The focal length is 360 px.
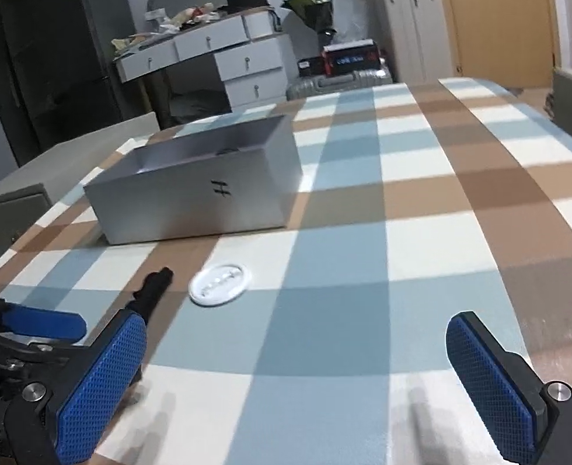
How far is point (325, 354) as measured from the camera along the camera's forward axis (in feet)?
0.538

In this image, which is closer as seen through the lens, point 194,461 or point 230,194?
point 194,461

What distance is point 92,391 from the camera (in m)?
0.073

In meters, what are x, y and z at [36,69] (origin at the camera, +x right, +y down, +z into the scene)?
(-1.753, -1.087, 1.867)

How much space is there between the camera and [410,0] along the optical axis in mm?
1312

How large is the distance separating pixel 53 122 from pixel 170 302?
100.63 inches

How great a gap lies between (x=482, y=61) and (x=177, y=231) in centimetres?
227.0

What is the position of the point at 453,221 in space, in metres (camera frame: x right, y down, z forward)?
(0.113, -0.007, 0.225)

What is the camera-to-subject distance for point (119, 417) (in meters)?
0.152

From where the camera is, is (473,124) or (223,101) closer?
(473,124)

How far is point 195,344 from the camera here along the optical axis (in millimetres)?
189

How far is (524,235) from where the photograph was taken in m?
0.190

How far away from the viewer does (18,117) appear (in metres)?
2.107

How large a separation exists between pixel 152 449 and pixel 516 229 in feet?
0.786

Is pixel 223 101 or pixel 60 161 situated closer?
pixel 60 161

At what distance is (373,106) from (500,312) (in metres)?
0.433

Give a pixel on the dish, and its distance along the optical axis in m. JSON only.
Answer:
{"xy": [222, 285], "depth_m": 0.226}

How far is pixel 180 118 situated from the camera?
2.009 m
